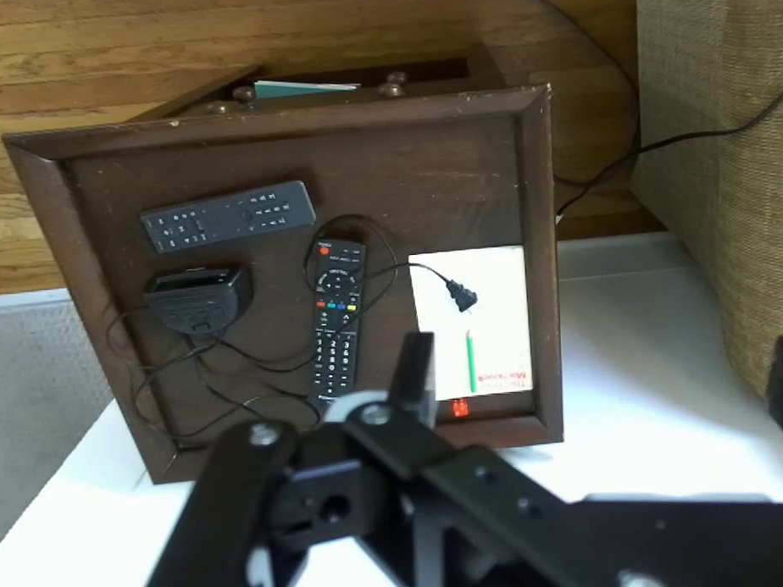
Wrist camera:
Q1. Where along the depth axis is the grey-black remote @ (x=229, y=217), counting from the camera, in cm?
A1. about 62.0 cm

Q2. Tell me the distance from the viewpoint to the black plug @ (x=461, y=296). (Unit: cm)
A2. about 68.1 cm

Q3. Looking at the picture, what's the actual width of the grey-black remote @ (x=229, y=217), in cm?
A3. about 4.4 cm

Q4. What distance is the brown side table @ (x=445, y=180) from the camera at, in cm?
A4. about 63.5 cm

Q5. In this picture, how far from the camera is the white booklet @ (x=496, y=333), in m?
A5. about 0.708 m

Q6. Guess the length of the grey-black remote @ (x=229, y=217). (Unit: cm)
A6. about 17.2 cm

